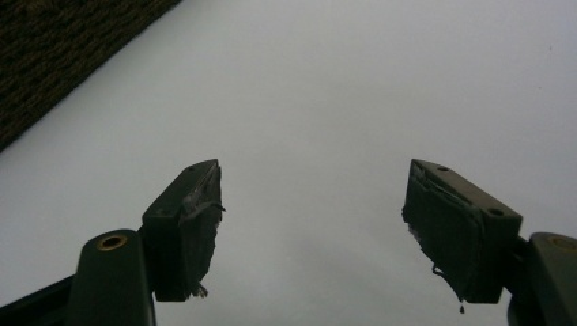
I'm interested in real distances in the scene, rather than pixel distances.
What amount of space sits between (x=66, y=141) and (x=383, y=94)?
0.264 m

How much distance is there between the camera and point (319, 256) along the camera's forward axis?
16.9 cm

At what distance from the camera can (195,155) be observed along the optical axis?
220mm

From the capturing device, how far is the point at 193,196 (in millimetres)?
80

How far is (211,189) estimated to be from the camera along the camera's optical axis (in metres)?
0.094

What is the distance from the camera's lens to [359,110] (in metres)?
0.212

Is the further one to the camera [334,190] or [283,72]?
[283,72]

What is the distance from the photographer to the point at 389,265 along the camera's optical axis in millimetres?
160

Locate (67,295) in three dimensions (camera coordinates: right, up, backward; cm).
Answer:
(-4.6, -2.8, -6.2)

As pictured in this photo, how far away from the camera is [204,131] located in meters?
0.230

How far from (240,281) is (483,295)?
130 millimetres

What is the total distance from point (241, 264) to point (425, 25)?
0.234m

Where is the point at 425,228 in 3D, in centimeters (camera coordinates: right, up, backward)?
(4.1, -2.0, -8.8)

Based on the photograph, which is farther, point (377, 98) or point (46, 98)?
point (46, 98)

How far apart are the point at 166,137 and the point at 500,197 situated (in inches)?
9.05

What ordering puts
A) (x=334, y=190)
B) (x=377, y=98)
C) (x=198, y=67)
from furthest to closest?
(x=198, y=67)
(x=377, y=98)
(x=334, y=190)

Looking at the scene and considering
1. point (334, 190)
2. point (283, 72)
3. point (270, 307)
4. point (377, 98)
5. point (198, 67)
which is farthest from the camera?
point (198, 67)

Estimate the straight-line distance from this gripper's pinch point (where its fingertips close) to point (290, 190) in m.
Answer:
0.081

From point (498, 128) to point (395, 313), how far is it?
0.431 feet

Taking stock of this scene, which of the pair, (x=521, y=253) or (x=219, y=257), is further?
(x=219, y=257)

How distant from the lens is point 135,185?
0.217 metres

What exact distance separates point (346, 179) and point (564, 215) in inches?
4.54

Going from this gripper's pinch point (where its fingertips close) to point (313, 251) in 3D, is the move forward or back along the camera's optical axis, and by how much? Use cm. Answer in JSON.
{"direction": "forward", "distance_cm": 5.9}

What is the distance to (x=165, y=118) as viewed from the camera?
9.60 inches

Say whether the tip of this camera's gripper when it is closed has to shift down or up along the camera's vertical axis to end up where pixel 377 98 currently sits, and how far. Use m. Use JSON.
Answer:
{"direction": "up", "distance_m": 0.053}

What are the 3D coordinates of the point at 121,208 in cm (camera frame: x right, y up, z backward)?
(-11.8, -3.3, -21.0)

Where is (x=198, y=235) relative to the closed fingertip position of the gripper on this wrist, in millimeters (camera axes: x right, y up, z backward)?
(-33, -13, 33)
